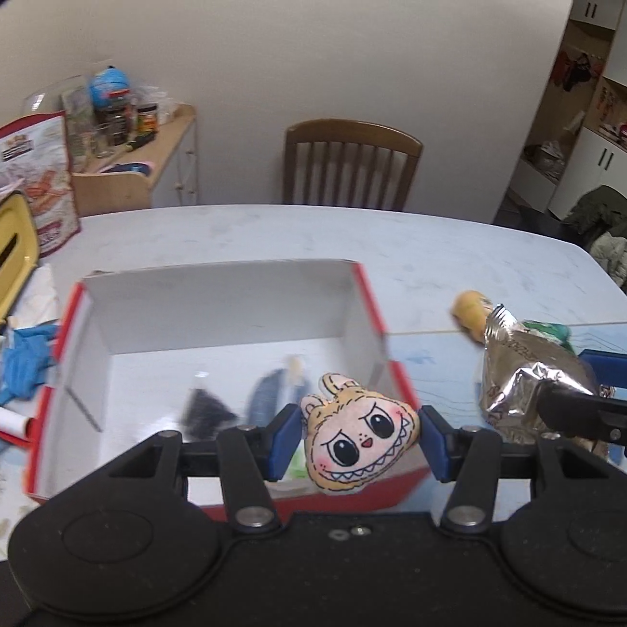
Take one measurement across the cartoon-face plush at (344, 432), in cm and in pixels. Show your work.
True size ≈ 4.3 cm
Endpoints: (307, 470), (383, 395)
Apparent size = √((383 - 307)² + (470 - 395)²) = 107 px
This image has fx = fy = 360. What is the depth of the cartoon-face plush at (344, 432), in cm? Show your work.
Distance from the camera = focal length · true size / apparent size = 360 · 4.3 / 107 = 14.5 cm
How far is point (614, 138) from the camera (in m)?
1.913
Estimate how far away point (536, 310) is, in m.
0.540
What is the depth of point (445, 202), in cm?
141.7
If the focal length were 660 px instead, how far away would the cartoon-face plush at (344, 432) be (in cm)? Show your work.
Distance from the camera = focal length · true size / apparent size = 660 · 4.3 / 107 = 26.5 cm
